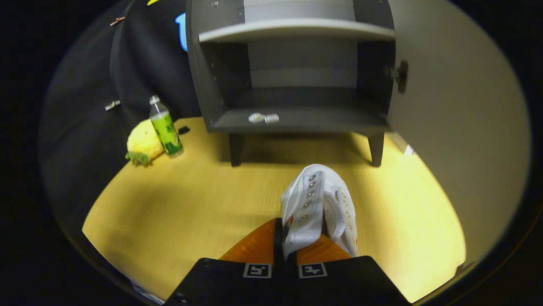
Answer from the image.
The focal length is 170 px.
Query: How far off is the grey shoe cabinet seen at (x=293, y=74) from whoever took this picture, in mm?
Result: The camera is 457 mm from the grey shoe cabinet seen at (x=293, y=74).
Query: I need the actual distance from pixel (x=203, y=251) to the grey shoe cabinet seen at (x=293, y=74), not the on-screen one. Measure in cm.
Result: Best guess: 53.7 cm.
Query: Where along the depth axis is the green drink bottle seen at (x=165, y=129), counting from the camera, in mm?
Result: Depth: 368 mm.
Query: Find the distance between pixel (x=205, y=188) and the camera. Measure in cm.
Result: I'd estimate 31.9 cm.
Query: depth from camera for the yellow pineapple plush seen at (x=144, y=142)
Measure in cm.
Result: Depth: 37.4 cm.
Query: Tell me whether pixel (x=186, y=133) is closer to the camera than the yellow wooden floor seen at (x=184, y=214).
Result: No
